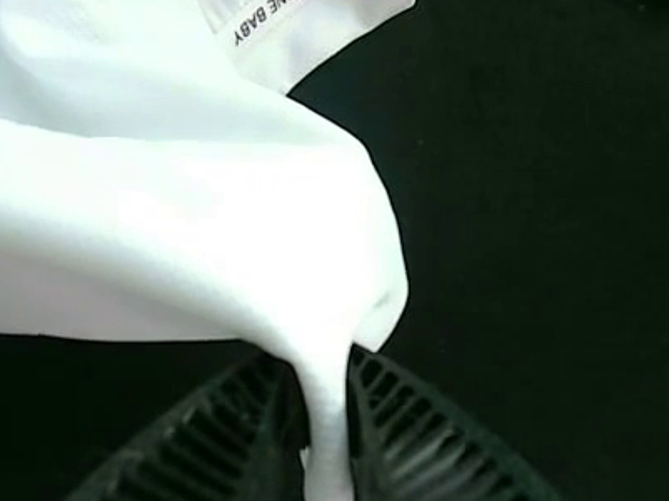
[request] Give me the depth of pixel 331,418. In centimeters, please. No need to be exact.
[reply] about 12 cm
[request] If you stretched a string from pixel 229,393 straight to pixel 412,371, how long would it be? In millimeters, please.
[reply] about 128 mm
